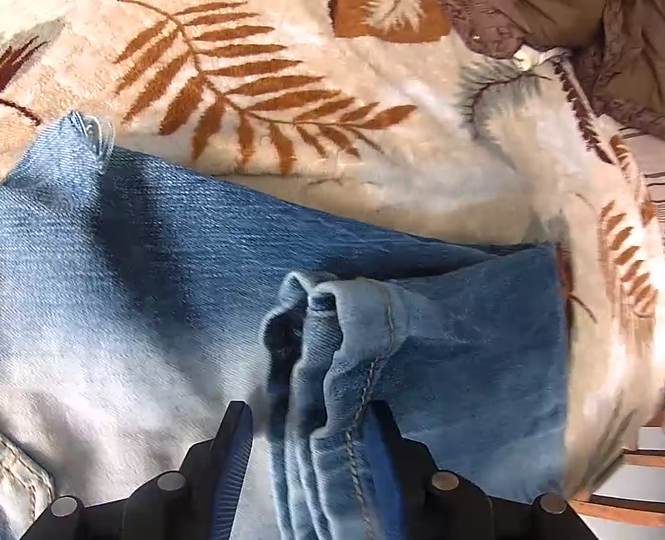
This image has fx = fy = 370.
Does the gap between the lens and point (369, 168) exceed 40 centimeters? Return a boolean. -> false
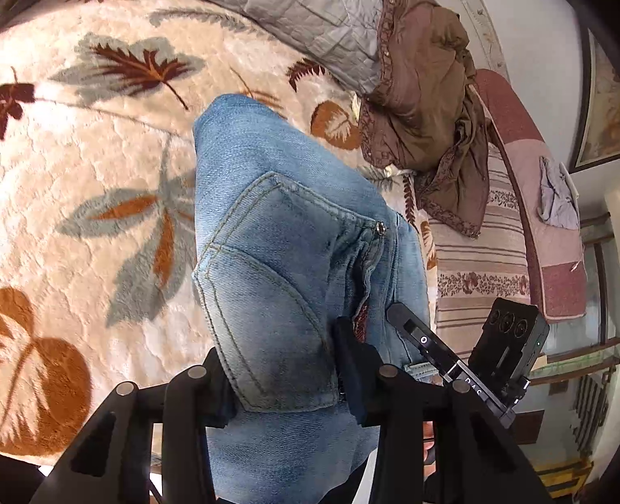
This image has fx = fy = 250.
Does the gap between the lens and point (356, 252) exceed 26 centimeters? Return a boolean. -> false
